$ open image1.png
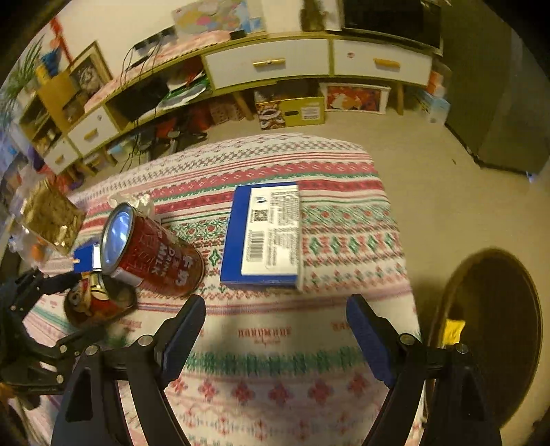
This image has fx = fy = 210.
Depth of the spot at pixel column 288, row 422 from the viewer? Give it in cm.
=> 10.9 cm
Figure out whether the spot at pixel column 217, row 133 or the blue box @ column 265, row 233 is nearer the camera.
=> the blue box @ column 265, row 233
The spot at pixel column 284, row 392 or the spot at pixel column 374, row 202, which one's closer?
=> the spot at pixel column 284, row 392
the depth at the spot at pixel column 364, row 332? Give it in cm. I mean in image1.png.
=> 8.4 cm
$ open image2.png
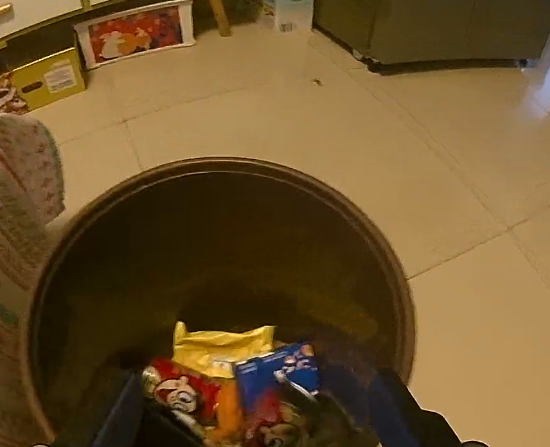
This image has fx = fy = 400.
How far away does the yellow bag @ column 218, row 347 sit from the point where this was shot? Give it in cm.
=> 42.2 cm
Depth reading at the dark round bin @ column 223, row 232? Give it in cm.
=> 34.8 cm
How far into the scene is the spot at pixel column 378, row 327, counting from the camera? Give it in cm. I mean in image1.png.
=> 7.8 cm
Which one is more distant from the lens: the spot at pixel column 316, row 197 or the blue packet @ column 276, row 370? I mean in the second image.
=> the blue packet @ column 276, row 370
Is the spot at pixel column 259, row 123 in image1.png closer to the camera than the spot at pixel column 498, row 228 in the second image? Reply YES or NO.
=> NO
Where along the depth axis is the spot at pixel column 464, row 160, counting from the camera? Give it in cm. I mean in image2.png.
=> 78.4 cm
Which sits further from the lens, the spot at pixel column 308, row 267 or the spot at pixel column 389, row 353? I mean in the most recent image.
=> the spot at pixel column 308, row 267
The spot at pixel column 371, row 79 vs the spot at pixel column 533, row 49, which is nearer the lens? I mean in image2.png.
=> the spot at pixel column 371, row 79
